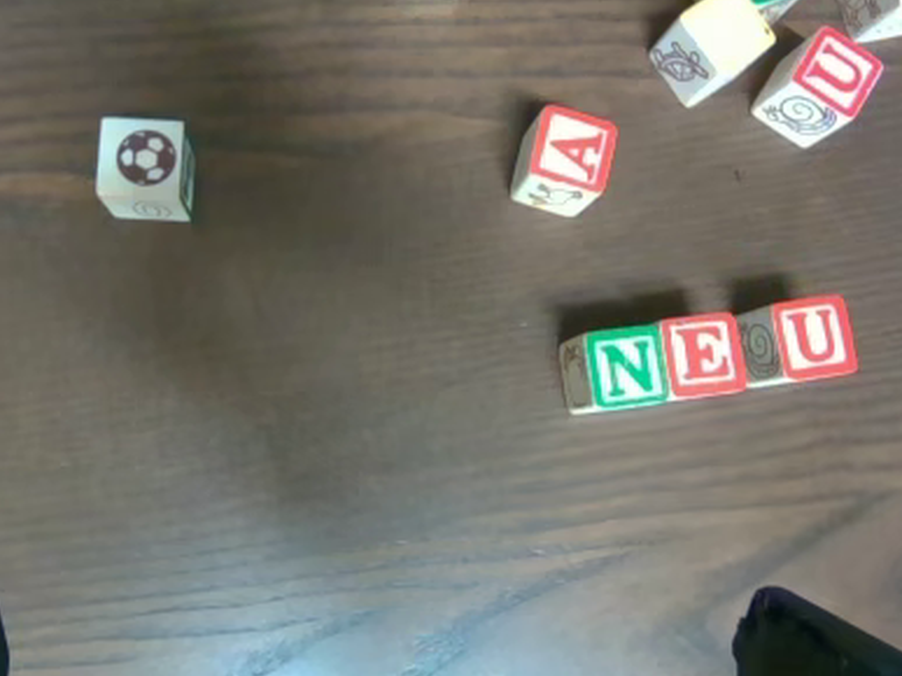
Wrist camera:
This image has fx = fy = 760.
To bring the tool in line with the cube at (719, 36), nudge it right.
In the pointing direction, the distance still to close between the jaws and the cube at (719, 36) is 25.4 centimeters.
